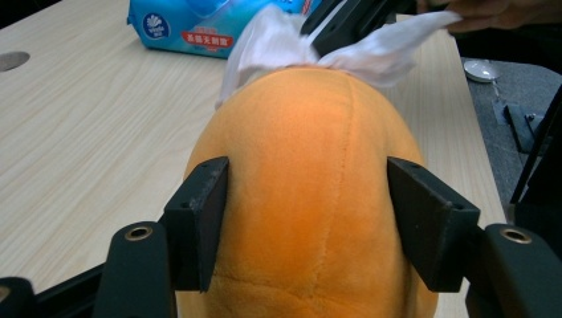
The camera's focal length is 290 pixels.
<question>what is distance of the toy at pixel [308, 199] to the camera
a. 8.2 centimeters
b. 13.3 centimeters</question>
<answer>a</answer>
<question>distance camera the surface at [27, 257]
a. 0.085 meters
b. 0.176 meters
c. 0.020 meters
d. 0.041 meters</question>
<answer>b</answer>
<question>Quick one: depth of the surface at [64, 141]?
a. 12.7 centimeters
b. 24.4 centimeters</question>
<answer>b</answer>
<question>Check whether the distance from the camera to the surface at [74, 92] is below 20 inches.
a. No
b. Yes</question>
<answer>b</answer>
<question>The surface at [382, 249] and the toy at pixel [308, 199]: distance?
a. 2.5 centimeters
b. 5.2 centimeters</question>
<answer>a</answer>
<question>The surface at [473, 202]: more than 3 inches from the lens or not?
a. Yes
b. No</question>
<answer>a</answer>
